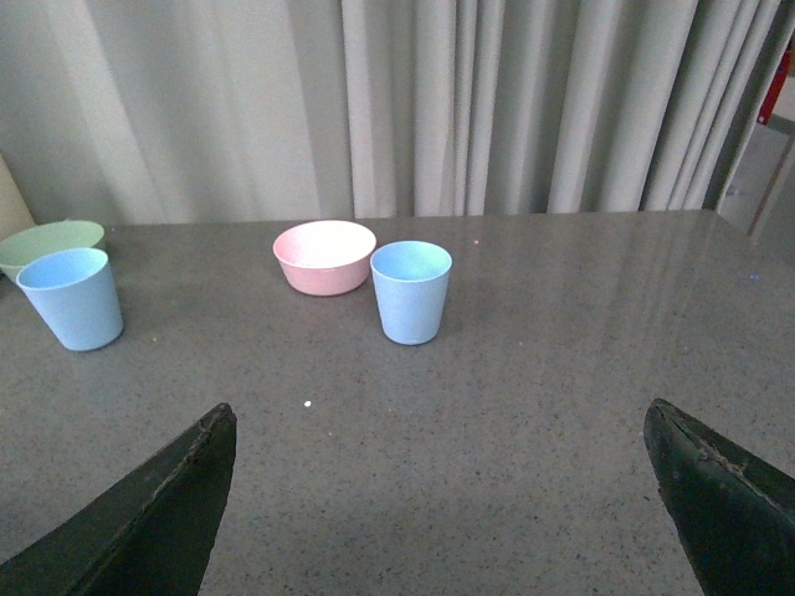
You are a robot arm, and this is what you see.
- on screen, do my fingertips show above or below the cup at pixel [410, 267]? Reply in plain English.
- In the photo, the fingertips are below the cup at pixel [410, 267].
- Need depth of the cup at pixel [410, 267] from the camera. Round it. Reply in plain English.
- It's roughly 50 cm from the lens.
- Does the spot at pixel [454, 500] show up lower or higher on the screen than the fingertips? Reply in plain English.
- In the 2D image, the spot at pixel [454, 500] appears lower than the fingertips.
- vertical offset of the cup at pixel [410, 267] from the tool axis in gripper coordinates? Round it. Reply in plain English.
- Shift 15 cm down.
